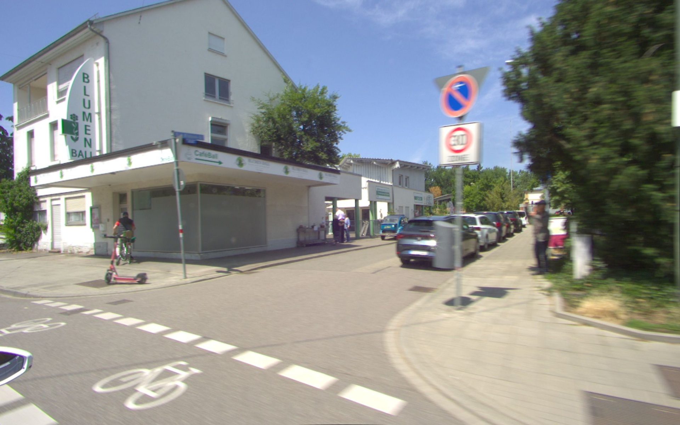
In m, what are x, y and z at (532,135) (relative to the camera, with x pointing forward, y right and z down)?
(7.55, 4.16, -1.74)

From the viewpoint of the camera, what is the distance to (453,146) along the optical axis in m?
5.31

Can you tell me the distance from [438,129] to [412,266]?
547 centimetres

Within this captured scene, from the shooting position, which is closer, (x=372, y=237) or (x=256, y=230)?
(x=256, y=230)

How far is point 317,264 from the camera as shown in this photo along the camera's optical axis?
11671 mm

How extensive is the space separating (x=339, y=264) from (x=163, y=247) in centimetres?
736

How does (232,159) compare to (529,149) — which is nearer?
(529,149)

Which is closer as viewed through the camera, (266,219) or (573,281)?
(573,281)

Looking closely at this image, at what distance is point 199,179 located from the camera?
41.2ft

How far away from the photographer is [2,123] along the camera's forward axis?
35852 mm

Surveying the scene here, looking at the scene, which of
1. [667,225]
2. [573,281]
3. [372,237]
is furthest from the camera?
[372,237]

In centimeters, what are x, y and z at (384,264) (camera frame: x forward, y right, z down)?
(1083, 136, 137)

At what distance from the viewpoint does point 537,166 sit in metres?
7.62

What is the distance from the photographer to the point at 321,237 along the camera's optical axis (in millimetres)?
19141

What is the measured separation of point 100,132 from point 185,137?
9.78 meters

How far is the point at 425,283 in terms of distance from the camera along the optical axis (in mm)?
7845

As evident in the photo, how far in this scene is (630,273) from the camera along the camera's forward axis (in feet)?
18.3

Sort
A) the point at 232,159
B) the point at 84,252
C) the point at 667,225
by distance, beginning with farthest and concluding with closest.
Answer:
the point at 84,252 > the point at 232,159 > the point at 667,225

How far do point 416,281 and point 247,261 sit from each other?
6429 millimetres

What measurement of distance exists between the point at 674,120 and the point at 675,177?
74cm

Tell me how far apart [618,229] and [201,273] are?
962 cm

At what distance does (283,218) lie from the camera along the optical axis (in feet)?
54.1

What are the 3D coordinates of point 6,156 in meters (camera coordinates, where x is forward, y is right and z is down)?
(35.40, -34.04, -6.16)
